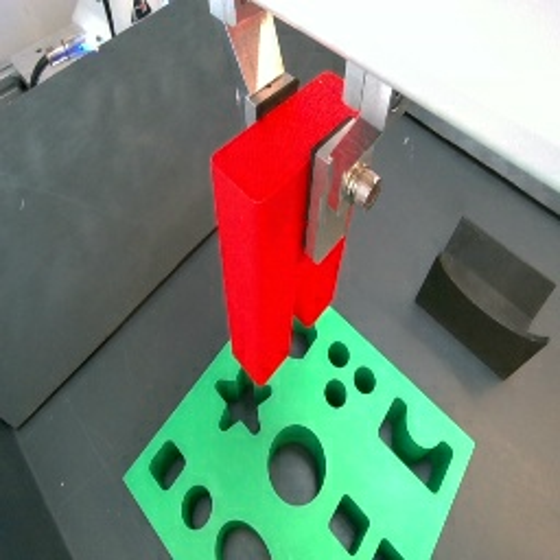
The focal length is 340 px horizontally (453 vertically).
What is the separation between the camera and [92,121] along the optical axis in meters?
0.372

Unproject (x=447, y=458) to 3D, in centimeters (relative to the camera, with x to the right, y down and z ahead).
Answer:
(16.3, 12.4, 31.9)

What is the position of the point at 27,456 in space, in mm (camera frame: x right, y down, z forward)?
(-262, 139, 361)

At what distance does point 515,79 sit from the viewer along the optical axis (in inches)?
2.34

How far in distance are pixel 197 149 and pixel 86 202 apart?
0.146 m

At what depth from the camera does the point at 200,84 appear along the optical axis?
439mm

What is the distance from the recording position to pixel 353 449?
0.314 m

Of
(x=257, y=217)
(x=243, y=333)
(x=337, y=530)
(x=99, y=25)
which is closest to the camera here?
(x=257, y=217)

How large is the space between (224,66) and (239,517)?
1.325 feet

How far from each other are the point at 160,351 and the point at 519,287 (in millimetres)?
441

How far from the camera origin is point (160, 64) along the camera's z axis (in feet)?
1.326

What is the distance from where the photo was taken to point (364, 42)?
7.6 centimetres

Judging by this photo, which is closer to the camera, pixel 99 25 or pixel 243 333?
pixel 243 333

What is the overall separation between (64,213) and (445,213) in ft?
1.619

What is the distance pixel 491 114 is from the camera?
0.064 metres

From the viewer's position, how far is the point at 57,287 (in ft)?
1.211

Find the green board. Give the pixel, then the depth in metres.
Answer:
(449, 499), 0.296 metres

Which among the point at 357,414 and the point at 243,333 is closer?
the point at 243,333
